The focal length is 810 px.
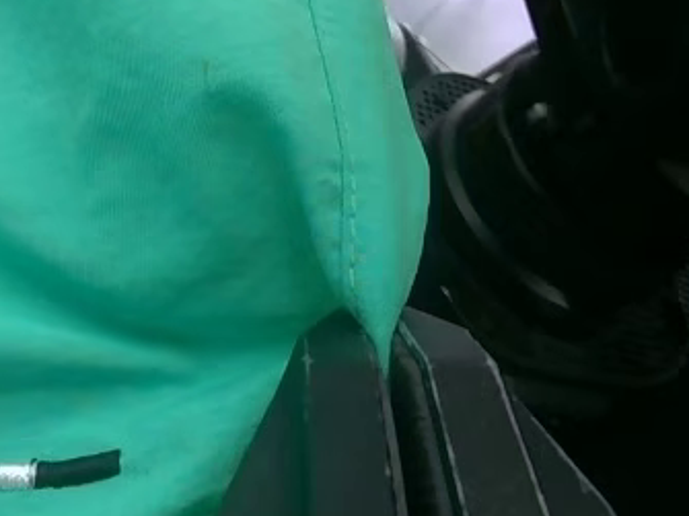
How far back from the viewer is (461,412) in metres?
0.071

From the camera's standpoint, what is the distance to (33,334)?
0.096 metres

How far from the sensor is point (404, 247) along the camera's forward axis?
92mm

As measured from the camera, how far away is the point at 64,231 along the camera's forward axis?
3.93 inches

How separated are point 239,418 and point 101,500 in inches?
0.70

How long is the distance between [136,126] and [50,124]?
0.043ft

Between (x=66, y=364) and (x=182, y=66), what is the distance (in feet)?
0.127

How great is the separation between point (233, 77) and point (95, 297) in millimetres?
32

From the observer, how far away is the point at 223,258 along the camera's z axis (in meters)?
0.095

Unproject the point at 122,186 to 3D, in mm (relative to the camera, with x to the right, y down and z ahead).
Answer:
(-28, -9, 100)

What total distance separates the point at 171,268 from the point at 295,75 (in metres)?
0.027

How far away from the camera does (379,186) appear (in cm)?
9.3

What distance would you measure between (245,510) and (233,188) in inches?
1.65

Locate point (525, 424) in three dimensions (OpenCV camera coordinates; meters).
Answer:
(0.015, 0.014, 0.071)

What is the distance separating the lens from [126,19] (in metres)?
0.102

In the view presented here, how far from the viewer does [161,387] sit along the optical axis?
95 mm

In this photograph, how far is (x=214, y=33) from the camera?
9.8 centimetres

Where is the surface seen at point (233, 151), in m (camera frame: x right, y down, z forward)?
(-0.013, -0.013, 0.096)
